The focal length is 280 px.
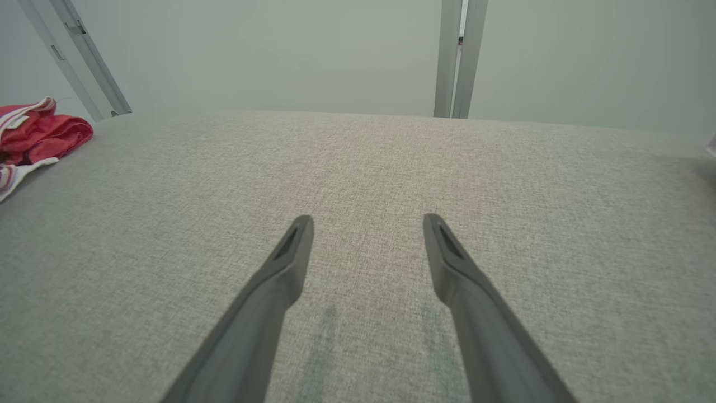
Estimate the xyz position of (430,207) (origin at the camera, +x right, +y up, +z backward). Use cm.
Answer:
(4.9, -0.5, -18.5)

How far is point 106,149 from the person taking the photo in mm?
322

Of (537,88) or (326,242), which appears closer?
(326,242)

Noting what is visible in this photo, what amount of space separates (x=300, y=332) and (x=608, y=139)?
0.314 m

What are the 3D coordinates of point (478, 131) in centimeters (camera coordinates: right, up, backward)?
(12.6, 7.2, -28.6)

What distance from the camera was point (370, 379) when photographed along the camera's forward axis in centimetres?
11.2

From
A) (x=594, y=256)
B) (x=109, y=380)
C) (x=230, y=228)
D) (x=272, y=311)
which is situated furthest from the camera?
(x=230, y=228)

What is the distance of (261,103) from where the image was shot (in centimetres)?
72.6

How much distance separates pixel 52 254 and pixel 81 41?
3.051 feet

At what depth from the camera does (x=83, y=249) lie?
0.187m

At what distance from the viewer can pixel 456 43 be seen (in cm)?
51.8

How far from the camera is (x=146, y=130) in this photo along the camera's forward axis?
0.361m

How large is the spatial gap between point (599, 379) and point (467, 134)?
0.223 metres

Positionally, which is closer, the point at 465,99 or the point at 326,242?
the point at 326,242

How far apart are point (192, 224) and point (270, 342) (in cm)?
16.0

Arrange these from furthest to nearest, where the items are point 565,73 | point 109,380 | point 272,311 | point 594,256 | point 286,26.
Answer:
1. point 286,26
2. point 565,73
3. point 594,256
4. point 109,380
5. point 272,311

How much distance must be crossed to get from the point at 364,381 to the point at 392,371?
0.041 ft

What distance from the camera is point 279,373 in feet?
0.385

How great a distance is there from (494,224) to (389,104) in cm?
51.3

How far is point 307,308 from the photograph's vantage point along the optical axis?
0.138 metres

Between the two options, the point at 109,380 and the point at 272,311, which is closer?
the point at 272,311

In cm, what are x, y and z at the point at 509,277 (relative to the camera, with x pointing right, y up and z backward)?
(7.8, -4.0, -14.1)

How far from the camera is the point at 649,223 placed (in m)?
0.161
